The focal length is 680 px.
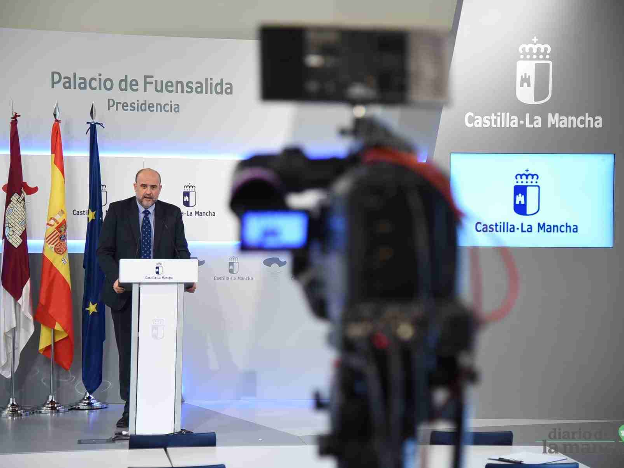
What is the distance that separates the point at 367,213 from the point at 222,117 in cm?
521

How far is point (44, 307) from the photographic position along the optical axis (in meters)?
5.50

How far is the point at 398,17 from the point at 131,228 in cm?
319

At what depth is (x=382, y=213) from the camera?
104cm

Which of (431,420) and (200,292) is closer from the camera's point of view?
(431,420)

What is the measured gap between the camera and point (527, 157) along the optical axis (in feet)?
19.0

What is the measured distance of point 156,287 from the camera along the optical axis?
425 centimetres

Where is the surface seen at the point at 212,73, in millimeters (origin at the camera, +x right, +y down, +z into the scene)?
(-880, -1420, 6063)

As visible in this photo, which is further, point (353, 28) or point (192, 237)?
point (192, 237)

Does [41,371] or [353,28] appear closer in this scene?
[353,28]

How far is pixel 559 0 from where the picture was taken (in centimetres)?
579

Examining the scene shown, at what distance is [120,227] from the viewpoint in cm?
488

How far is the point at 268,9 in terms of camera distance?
624cm

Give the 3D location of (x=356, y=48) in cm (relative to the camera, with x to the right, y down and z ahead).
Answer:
(7, -31, 115)

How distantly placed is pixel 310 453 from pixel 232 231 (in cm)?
364

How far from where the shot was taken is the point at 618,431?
5.50m

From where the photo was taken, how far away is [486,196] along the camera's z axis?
5754 mm

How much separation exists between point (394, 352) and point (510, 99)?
5.19m

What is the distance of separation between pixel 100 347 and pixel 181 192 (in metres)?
1.47

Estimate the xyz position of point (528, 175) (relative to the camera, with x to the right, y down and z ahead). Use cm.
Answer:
(182, -49, 577)

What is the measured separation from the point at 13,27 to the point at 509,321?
490 cm
